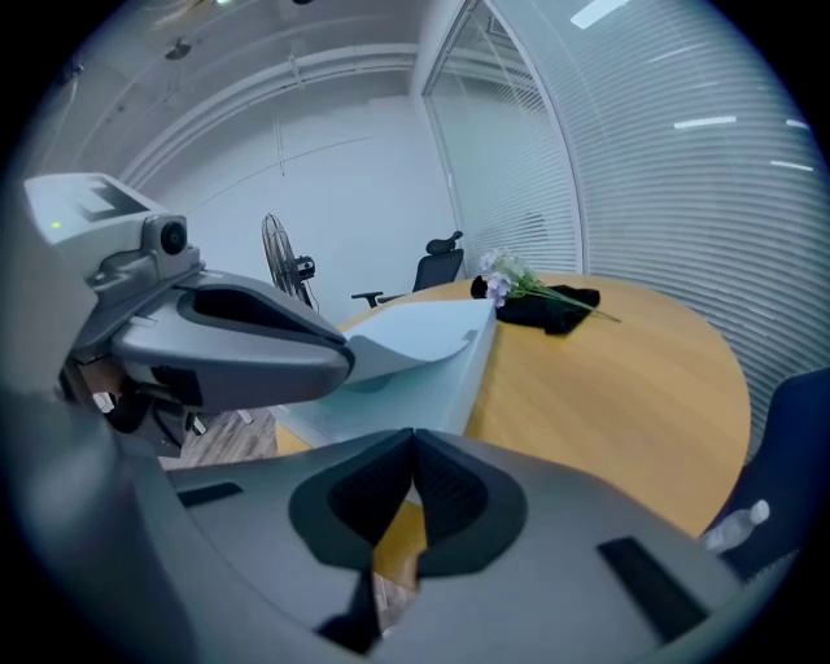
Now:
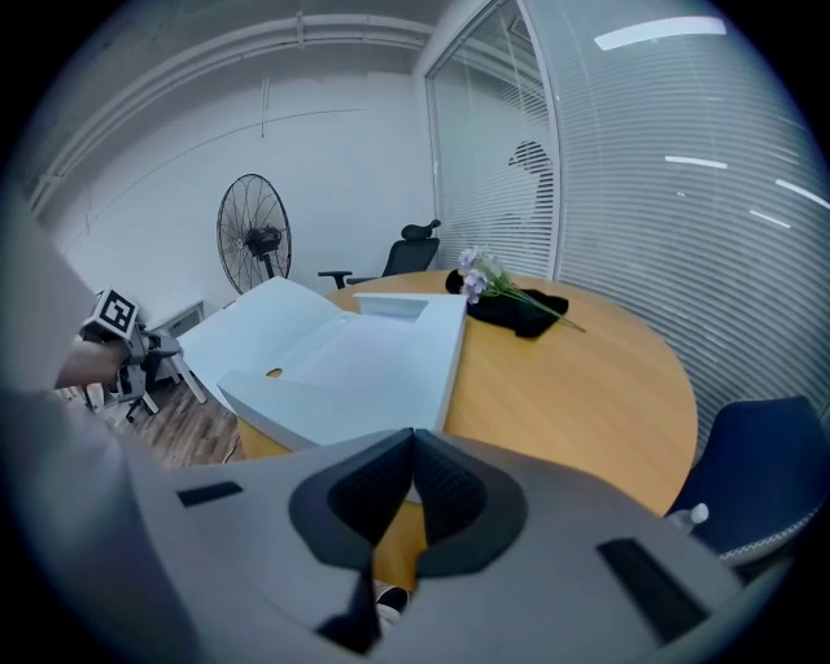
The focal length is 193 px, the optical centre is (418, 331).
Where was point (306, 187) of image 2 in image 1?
[331, 217]
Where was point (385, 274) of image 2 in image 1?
[415, 289]
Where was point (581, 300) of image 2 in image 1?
[614, 289]
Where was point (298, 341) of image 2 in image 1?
hidden
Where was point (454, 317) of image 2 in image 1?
[479, 321]
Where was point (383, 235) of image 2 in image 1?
[409, 253]
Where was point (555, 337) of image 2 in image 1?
[588, 331]
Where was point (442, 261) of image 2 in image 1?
[470, 270]
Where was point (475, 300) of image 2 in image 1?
[501, 303]
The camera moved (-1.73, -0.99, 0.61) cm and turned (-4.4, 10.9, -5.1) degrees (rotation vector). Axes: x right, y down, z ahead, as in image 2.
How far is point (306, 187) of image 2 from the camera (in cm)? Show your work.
Match in image 1: (331, 217)
Lens distortion: too large to triangulate
Depth by eye: about 123.6 cm
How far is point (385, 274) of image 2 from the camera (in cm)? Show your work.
Match in image 1: (415, 289)
Lens distortion: small
With the camera's turn undone = (415, 289) rotated by (4.4, -10.9, 5.1) degrees = (382, 270)
Shift in y = 270 - 274 = -4 px, too small to triangulate
Depth by eye: about 150.7 cm
